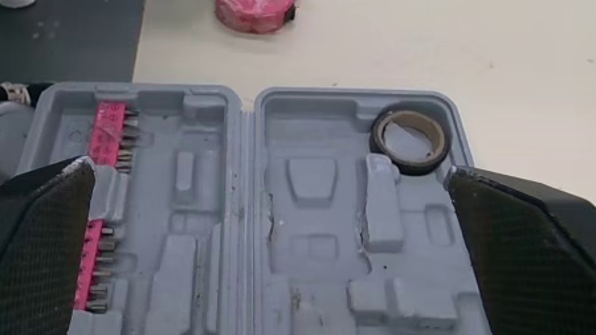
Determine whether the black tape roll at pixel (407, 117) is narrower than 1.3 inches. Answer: No.
